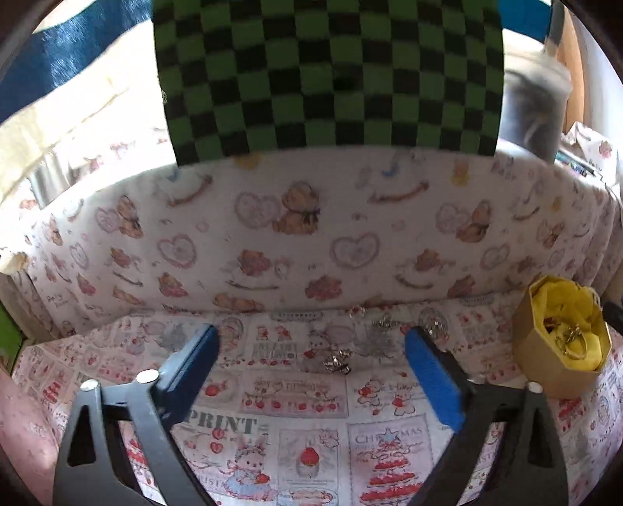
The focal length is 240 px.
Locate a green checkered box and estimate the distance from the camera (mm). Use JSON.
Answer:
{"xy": [326, 78], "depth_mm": 79}

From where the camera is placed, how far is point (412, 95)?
0.081 metres

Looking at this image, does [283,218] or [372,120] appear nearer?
[372,120]

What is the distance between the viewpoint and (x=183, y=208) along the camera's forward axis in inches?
5.52

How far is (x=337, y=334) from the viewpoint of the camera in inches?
7.21

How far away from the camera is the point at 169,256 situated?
0.165 m

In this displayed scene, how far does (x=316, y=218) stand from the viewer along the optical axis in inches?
5.87

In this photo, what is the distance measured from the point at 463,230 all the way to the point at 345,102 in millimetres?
128

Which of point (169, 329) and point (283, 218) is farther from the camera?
point (169, 329)

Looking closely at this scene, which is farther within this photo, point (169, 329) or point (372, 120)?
point (169, 329)

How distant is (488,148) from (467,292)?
0.150 metres

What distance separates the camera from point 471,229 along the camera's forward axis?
15.1 centimetres

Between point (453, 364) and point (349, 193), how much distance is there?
0.353 ft

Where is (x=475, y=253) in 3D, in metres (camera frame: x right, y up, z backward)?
(0.139, 0.005, -0.166)

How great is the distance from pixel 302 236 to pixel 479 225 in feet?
0.447

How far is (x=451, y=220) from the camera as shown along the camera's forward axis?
148 mm

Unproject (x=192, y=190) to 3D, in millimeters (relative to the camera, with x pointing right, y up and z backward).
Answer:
(-74, 43, -133)

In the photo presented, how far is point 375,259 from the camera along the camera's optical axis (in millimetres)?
171
